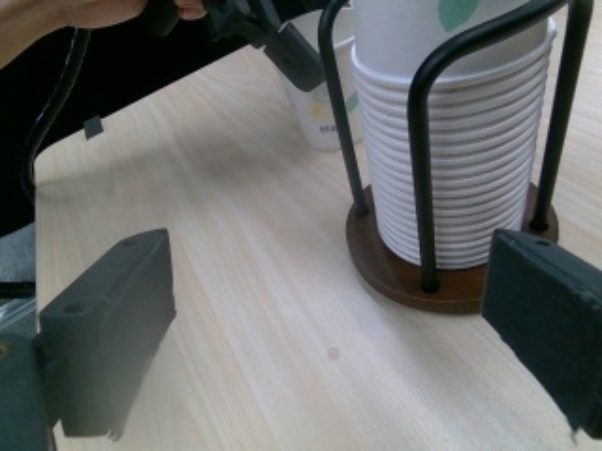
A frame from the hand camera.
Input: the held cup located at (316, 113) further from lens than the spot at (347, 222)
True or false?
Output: True
